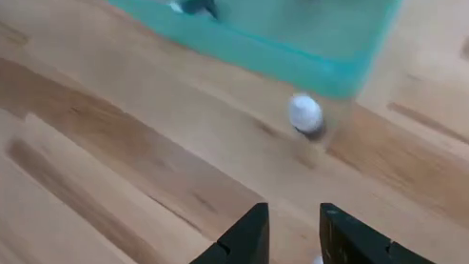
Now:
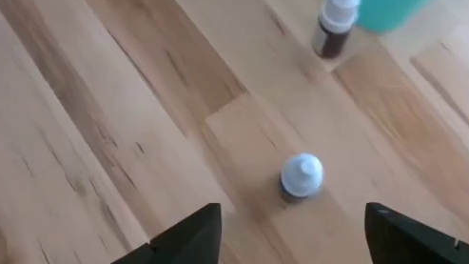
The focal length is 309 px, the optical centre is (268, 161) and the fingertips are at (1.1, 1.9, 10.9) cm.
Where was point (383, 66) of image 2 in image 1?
[367, 123]
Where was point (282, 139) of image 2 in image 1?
[308, 228]
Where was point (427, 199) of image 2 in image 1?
[461, 232]
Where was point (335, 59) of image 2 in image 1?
[323, 138]
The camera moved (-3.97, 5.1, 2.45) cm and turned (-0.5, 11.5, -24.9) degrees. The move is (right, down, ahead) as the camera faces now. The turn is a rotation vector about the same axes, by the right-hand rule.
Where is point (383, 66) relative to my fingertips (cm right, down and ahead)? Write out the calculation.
In image 1: (367, 123)
Lens distortion: small
Corrected for the turn = (367, 123) rotated by (0.5, -11.5, 24.9) degrees = (311, 152)
Disparity in y = 152 - 66 = 86 px
Pixels from centre = 152 - 161 = -9 px
Depth = (focal length * move down - pixels from centre * move ahead) / disparity = (309 * 5.1 - (-9) * 2.45) / 86 = (1575.9 - (-22.05)) / 86 = 1597.95 / 86 = 18.6 cm
Right of the camera = (x - centre x) * depth / focal length = (383 - 268) * 18.6 / 309 = 6.9 cm
Down from the camera = (y - centre y) * depth / focal length = (66 - 161) * 18.6 / 309 = -5.7 cm
Offset = (right, down, depth) - fingertips = (6.9, -5.7, 18.6) - (1.1, 1.9, 10.9) = (5.8, -7.6, 7.7) cm
Between the fingers? no
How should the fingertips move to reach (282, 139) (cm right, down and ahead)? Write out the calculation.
In image 1: (308, 228)
Lens distortion: small
Corrected for the turn = (308, 228) rotated by (0.5, -11.5, 24.9) degrees = (216, 223)
Disparity in y = 223 - 139 = 84 px
Pixels from centre = 223 - 161 = 62 px
Depth = (focal length * move down - pixels from centre * move ahead) / disparity = (309 * 5.1 - 62 * 2.45) / 84 = (1575.9 - 151.9) / 84 = 1424 / 84 = 17.0 cm
Right of the camera = (x - centre x) * depth / focal length = (282 - 268) * 17.0 / 309 = 0.8 cm
Down from the camera = (y - centre y) * depth / focal length = (139 - 161) * 17.0 / 309 = -1.2 cm
Offset = (right, down, depth) - fingertips = (0.8, -1.2, 17.0) - (1.1, 1.9, 10.9) = (-0.3, -3.1, 6.1) cm
Between the fingers? no
